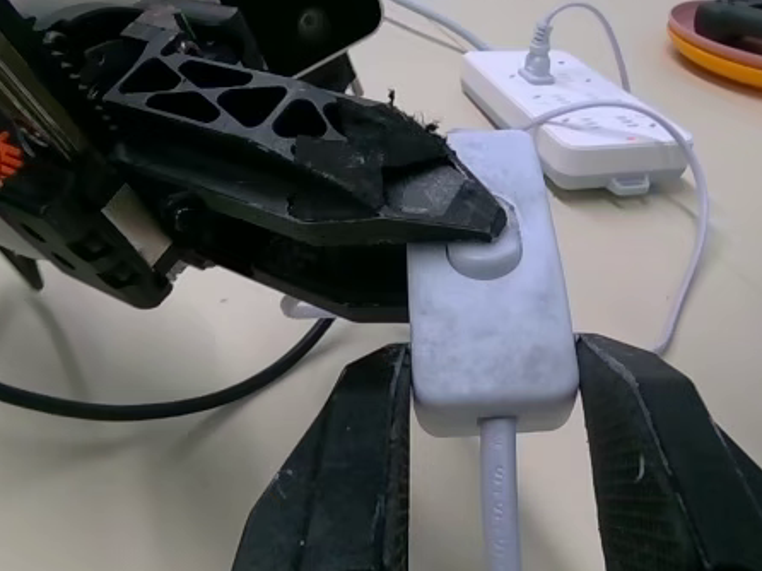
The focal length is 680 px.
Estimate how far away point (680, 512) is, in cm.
6.3
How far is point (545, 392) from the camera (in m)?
0.09
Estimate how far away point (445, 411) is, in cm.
9.5
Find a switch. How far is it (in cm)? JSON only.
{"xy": [491, 320], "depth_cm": 9.8}
